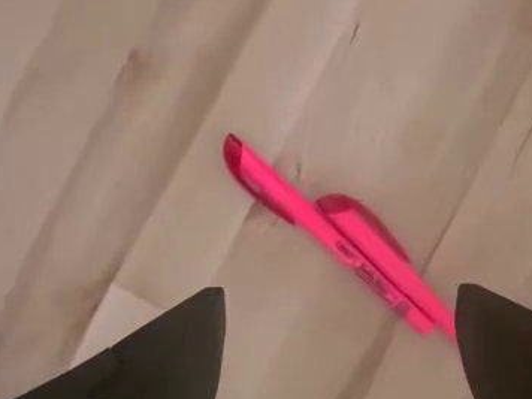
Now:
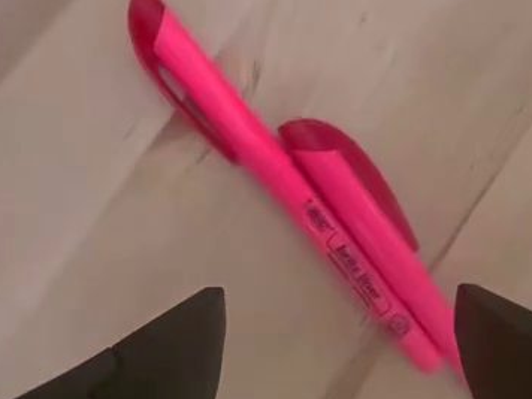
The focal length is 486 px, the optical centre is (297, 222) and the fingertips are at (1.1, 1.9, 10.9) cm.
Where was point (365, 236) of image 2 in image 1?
[375, 257]
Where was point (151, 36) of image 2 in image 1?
[237, 162]
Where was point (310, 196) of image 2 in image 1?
[339, 238]
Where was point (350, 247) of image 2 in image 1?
[367, 265]
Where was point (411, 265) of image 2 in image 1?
[407, 271]
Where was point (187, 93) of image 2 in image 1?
[261, 189]
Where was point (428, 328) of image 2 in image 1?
[423, 308]
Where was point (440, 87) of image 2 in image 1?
[414, 157]
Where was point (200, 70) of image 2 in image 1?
[266, 176]
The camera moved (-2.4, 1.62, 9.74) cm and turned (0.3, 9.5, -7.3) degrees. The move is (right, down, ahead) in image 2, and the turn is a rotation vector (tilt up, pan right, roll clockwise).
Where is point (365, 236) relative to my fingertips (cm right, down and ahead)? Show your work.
In image 1: (375, 257)
Lens distortion: small
Corrected for the turn = (375, 257) rotated by (-0.3, -9.5, 7.3) degrees = (289, 264)
Parallax in x = 289 - 365 = -76 px
Pixels from centre = 289 - 297 = -8 px
Depth = (focal length * move right - pixels from centre * move ahead) / parallax = (486 * (-2.4) - (-8) * 9.74) / (-76) = (-1166.4 - (-77.92)) / (-76) = -1088.48 / (-76) = 14.3 cm
Right of the camera = (x - centre x) * depth / focal length = (365 - 297) * 14.3 / 486 = 2.0 cm
Down from the camera = (y - centre y) * depth / focal length = (236 - 222) * 14.3 / 486 = 0.4 cm
From the fingertips = (right, down, depth) - fingertips = (2.0, 0.4, 14.3) - (1.1, 1.9, 10.9) = (0.9, -1.5, 3.4) cm
Between the fingers? no
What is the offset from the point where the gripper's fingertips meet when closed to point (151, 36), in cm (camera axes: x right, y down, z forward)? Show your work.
In image 1: (237, 162)
Lens distortion: small
Corrected for the turn = (237, 162) rotated by (-0.3, -9.5, 7.3) degrees = (161, 150)
Parallax in y = 150 - 36 = 114 px
Pixels from centre = 150 - 222 = -72 px
Depth = (focal length * move down - pixels from centre * move ahead) / parallax = (486 * 1.62 - (-72) * 9.74) / 114 = (787.32 - (-701.28)) / 114 = 1488.6 / 114 = 13.1 cm
Right of the camera = (x - centre x) * depth / focal length = (151 - 297) * 13.1 / 486 = -3.9 cm
Down from the camera = (y - centre y) * depth / focal length = (36 - 222) * 13.1 / 486 = -5.0 cm
From the fingertips = (right, down, depth) - fingertips = (-3.9, -5.0, 13.1) - (1.1, 1.9, 10.9) = (-5.0, -6.9, 2.2) cm
Between the fingers? no
